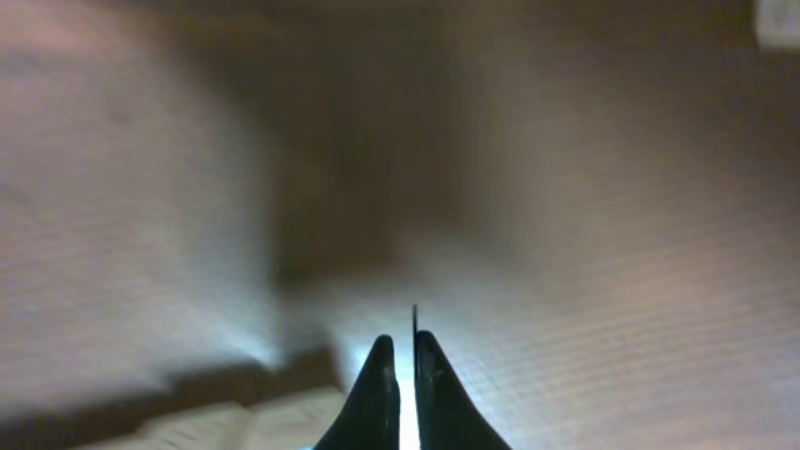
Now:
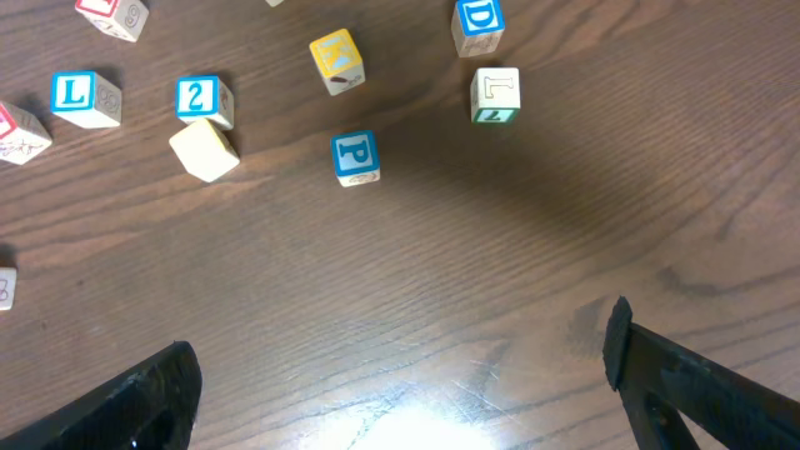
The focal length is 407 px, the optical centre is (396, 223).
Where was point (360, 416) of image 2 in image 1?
out of view
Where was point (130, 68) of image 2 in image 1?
out of view
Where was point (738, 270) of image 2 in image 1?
out of view
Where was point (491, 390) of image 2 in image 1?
out of view
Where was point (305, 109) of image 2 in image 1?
out of view
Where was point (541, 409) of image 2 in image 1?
out of view
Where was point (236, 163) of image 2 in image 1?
out of view
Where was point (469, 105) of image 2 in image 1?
out of view
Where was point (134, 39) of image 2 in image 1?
out of view
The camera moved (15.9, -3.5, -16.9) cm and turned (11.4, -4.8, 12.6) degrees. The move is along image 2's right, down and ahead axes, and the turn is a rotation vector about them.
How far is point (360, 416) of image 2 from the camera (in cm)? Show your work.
Match in image 1: out of view, so can't triangulate
Depth by eye: about 28.5 cm
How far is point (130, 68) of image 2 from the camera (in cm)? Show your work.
Match in image 1: out of view, so can't triangulate
Depth by eye: about 32.3 cm
